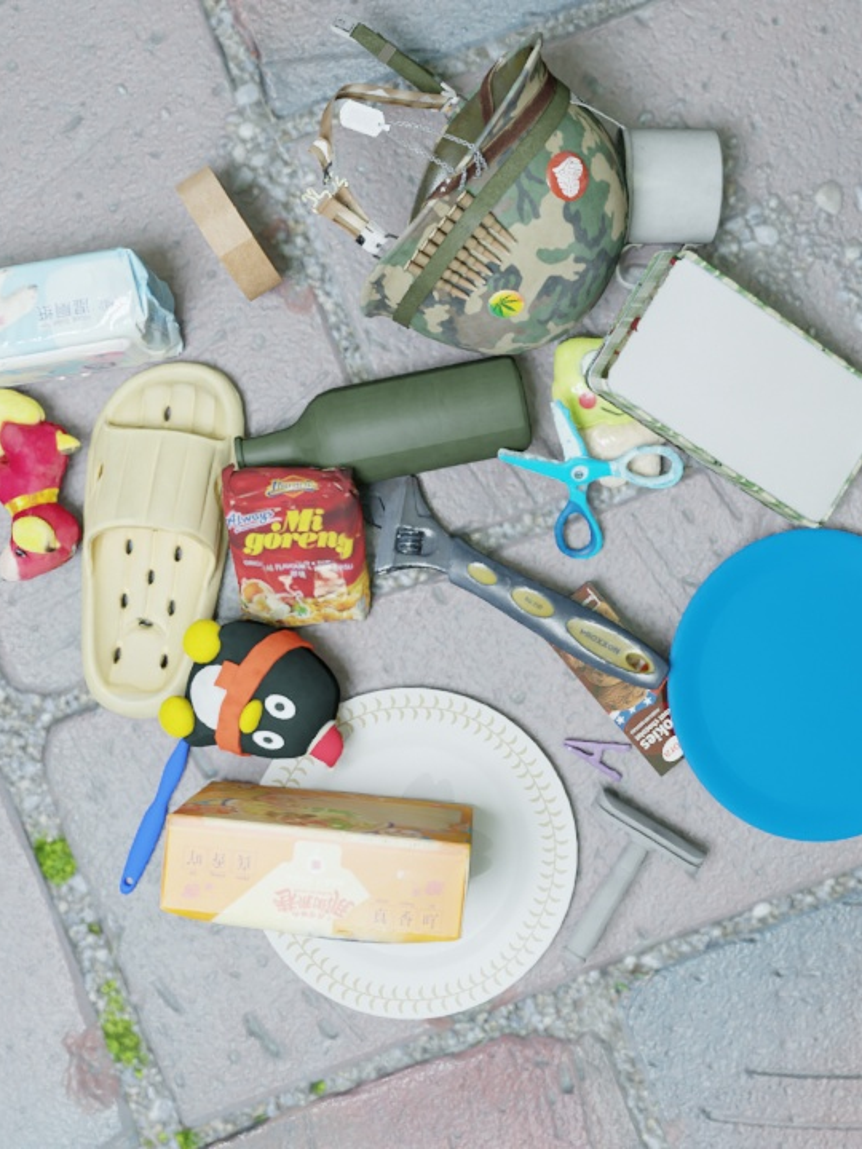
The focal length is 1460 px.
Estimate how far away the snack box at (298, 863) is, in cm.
99.2
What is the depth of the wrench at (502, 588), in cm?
104.5
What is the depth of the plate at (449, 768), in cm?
107.5
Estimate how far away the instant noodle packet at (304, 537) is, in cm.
103.5
